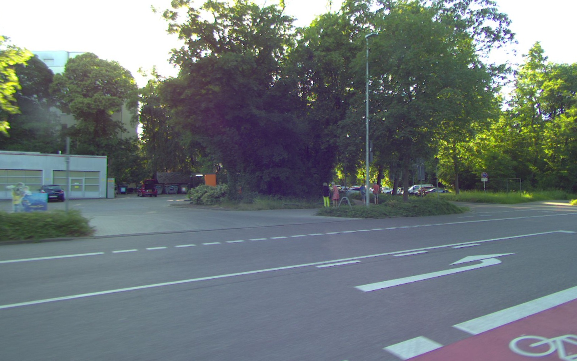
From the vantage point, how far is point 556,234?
9.99 meters

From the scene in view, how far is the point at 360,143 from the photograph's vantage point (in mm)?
21411

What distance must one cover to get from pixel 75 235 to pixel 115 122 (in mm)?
45835

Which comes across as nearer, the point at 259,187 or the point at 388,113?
the point at 388,113

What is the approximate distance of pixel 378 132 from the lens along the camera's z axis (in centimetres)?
1706

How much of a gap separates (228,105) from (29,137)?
136 ft

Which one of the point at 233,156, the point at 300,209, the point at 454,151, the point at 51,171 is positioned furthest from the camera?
the point at 454,151

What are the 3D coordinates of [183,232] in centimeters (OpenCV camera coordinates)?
(-318, 152, 1061)

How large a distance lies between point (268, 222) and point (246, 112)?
32.5ft

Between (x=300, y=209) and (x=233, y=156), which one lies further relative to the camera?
(x=233, y=156)

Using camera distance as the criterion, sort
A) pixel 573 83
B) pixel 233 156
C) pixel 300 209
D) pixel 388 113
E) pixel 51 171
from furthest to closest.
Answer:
1. pixel 573 83
2. pixel 51 171
3. pixel 233 156
4. pixel 300 209
5. pixel 388 113

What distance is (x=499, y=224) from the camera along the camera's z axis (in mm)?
12305

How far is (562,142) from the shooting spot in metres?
46.6

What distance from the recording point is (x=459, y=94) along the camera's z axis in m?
17.3

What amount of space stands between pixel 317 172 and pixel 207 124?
11.1m

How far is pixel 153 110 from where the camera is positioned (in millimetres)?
48779

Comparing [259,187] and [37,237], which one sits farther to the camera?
[259,187]

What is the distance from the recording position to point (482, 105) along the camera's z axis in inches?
598

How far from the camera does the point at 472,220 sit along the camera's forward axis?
13836 mm

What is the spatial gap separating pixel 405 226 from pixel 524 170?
57796mm

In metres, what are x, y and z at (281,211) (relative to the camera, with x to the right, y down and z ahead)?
(-0.34, 1.45, 17.35)

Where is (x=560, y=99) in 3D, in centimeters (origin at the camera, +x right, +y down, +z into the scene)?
(3803, -1081, 4996)

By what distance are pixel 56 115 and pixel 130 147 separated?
51.2 feet
